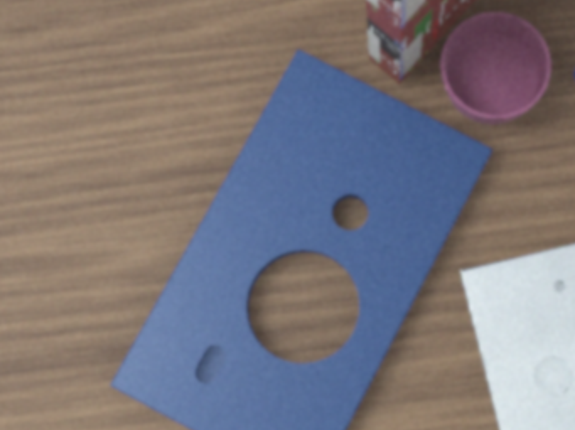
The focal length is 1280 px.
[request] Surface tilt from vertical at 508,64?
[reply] About 90°
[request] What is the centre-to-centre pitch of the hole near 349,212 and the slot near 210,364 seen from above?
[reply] About 0.07 m
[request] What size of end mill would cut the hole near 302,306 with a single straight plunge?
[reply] About 0.04 m
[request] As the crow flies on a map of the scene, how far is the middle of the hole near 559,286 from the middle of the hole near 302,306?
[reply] About 0.08 m
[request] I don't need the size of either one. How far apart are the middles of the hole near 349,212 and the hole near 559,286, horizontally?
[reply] About 0.07 m
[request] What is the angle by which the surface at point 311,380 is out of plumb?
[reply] About 90°
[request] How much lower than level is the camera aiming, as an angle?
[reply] About 80°
